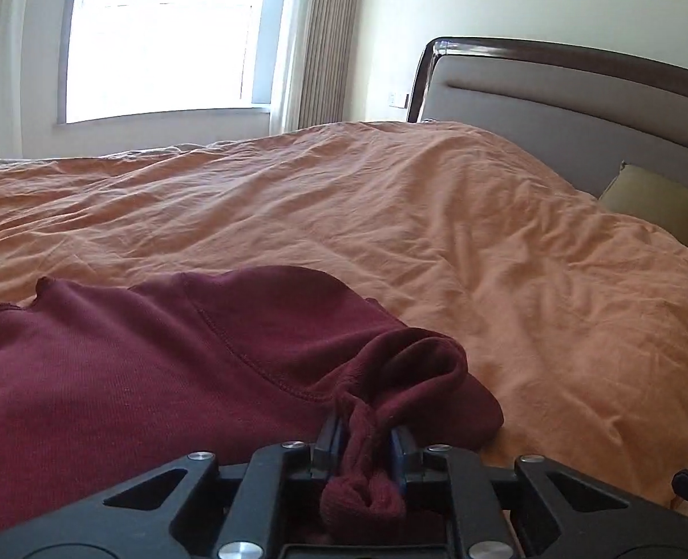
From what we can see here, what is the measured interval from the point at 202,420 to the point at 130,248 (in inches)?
12.17

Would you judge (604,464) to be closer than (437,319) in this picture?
Yes

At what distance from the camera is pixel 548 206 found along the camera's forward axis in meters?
0.582

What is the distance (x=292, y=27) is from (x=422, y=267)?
263.3 cm

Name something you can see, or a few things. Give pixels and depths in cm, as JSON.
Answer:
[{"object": "crumpled matt orange cotton duvet", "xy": [476, 231], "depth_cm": 52.4}]

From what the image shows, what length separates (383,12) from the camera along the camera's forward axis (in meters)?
2.284

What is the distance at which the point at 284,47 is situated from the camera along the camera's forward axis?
2.514 meters

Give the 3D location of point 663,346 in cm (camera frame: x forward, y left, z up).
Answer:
(29.8, -28.0, -5.1)

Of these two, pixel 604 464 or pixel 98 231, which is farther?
pixel 98 231

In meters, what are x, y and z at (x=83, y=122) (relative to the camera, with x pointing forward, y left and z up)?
(2.174, 1.607, 1.012)

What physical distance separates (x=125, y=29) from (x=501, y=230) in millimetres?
3017

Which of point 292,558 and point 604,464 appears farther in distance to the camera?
point 604,464

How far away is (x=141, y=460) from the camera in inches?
4.99

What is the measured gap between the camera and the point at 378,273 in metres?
0.397

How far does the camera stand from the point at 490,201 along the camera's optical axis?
584 mm

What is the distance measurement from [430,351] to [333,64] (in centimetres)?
289.7

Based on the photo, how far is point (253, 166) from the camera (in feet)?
2.318

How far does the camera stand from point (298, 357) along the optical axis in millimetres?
197
